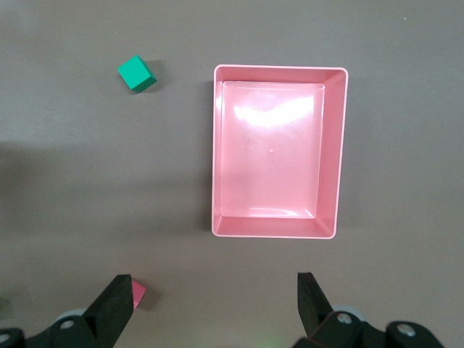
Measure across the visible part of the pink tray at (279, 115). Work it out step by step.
Physical size ≈ 32.6 cm
Edges: (277, 236), (281, 67)
Size in pixels = √((281 - 277)² + (236 - 67)²) = 169 px
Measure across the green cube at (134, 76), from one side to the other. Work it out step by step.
Physical size ≈ 5.3 cm
Edges: (126, 82), (148, 67)
Size in pixels = √((148 - 126)² + (82 - 67)²) = 27 px
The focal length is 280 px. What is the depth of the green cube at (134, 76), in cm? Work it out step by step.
Depth = focal length × physical size / size in pixels = 280 × 5.3 / 27 = 55.0 cm
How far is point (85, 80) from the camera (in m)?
0.600
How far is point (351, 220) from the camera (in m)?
0.644
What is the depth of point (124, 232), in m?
0.655
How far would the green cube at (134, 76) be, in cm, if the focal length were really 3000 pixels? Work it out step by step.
Depth = focal length × physical size / size in pixels = 3000 × 5.3 / 27 = 588.9 cm
